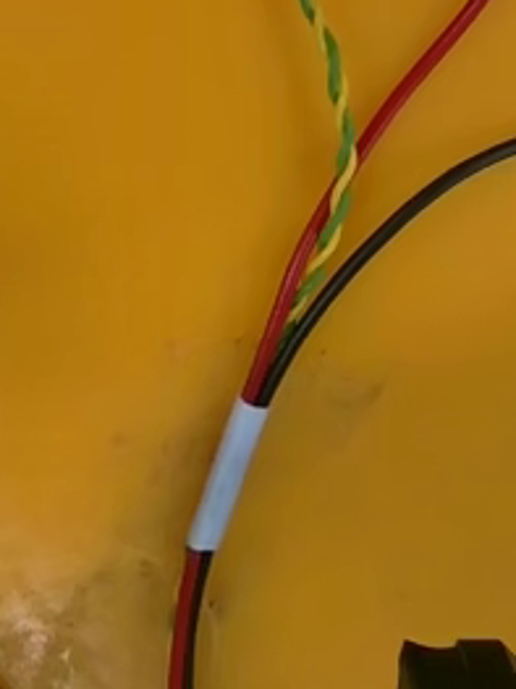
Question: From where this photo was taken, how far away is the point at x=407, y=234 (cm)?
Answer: Approximately 13cm.

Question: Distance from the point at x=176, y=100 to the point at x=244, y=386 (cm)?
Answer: approx 4cm

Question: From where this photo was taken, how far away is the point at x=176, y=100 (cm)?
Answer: Around 12cm.

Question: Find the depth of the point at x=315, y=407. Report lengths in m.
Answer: Roughly 0.14m from the viewpoint.

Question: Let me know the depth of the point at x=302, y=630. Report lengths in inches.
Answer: About 6in from the camera.

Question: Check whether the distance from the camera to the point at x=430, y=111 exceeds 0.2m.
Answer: no

